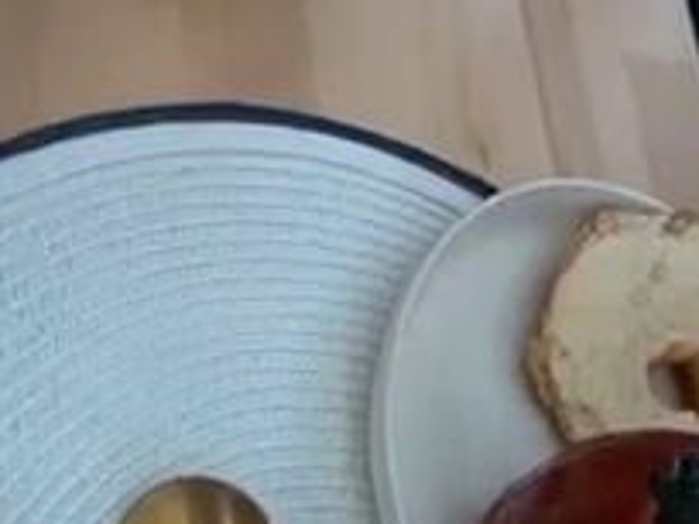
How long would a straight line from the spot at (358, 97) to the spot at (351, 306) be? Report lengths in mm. Approximately 77mm
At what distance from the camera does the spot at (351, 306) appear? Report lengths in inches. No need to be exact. Approximately 13in
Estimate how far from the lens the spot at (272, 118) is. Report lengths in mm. Approximately 347mm
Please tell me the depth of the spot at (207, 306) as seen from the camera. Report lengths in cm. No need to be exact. Approximately 31cm
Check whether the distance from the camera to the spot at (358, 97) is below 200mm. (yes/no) No
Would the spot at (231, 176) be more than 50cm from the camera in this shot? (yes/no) No
